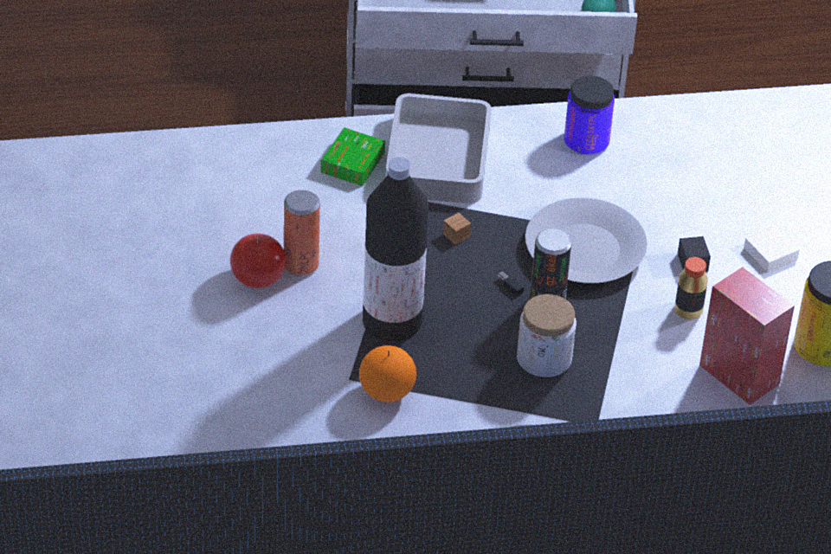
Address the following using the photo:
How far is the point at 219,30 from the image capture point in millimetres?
5641

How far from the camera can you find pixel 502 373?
3905 mm

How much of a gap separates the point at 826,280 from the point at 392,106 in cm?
163.7

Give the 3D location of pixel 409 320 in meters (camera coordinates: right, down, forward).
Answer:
(-0.009, 0.063, 3.920)

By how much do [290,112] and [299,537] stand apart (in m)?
2.077

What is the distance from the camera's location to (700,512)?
359.0cm

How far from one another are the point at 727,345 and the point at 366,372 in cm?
51.7

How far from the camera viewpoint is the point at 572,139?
4229 millimetres

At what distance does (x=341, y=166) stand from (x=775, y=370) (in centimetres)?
75.7

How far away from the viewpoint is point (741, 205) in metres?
4.176

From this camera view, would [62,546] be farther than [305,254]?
No

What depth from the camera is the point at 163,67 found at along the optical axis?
5.550 meters

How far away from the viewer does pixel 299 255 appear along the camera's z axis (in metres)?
3.996

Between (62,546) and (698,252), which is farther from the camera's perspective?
(698,252)

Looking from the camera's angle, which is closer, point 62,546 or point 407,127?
point 62,546

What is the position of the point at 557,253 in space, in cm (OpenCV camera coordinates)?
(20.4, -3.4, 389.7)

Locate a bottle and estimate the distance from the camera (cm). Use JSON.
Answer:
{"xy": [395, 255], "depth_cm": 381.7}

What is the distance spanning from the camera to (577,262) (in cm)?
406.6
